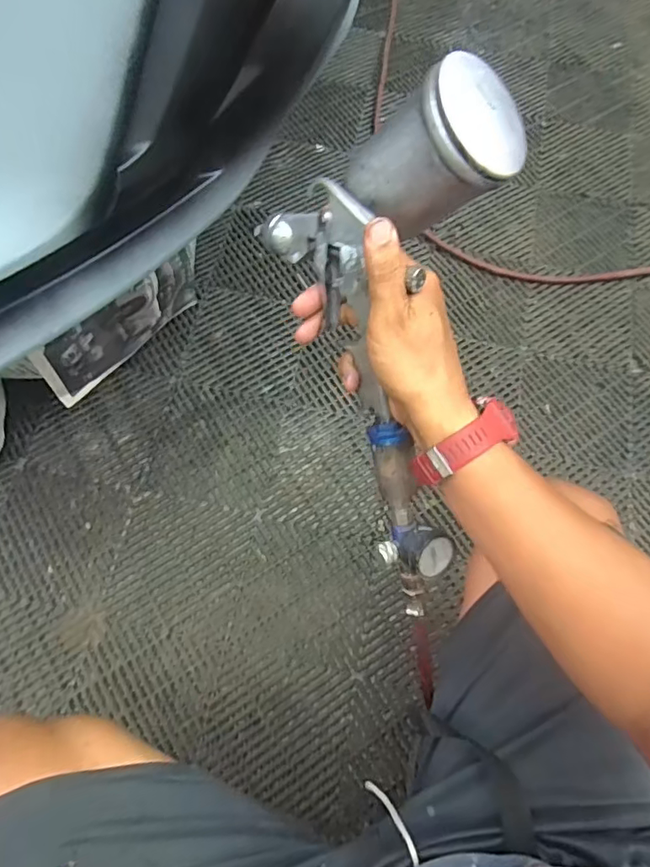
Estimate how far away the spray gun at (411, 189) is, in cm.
38.8
